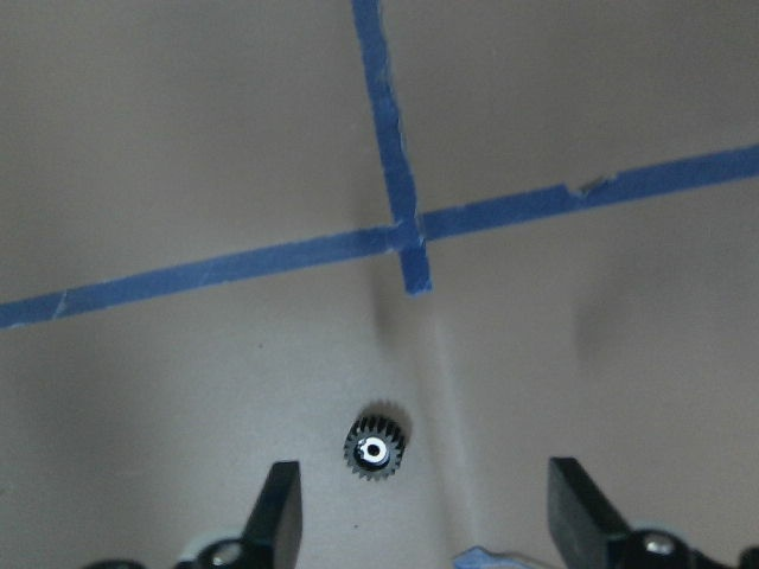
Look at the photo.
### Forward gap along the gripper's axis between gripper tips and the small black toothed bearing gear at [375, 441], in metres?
0.04 m

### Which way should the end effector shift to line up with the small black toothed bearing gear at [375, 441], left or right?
Left

